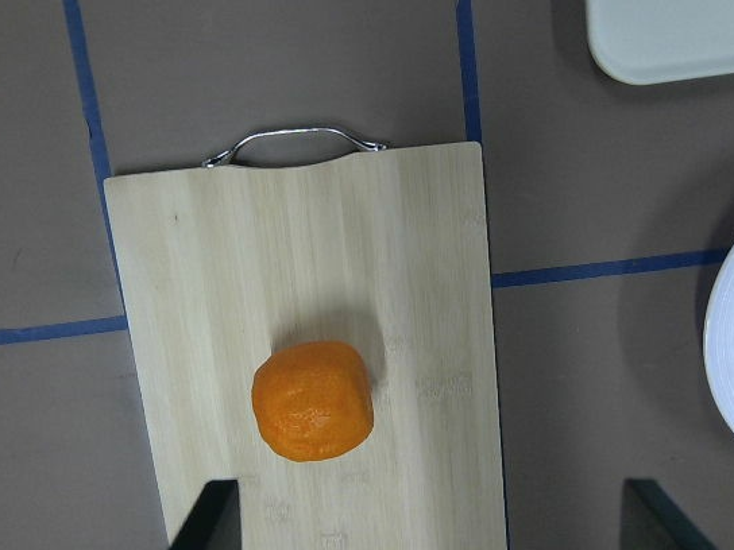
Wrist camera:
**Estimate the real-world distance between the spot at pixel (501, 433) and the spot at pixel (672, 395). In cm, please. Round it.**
The 3D distance between the spot at pixel (501, 433) and the spot at pixel (672, 395) comes to 12cm.

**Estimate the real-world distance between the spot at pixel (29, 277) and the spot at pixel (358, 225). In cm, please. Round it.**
The 3D distance between the spot at pixel (29, 277) and the spot at pixel (358, 225) comes to 22cm.

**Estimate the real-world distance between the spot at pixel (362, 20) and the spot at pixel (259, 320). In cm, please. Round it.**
The 3D distance between the spot at pixel (362, 20) and the spot at pixel (259, 320) comes to 20cm.

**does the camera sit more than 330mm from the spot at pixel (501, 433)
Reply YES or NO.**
YES

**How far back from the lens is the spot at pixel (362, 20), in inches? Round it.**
The distance between the lens and the spot at pixel (362, 20) is 15in.

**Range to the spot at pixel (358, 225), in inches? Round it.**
The spot at pixel (358, 225) has a depth from the camera of 16in.

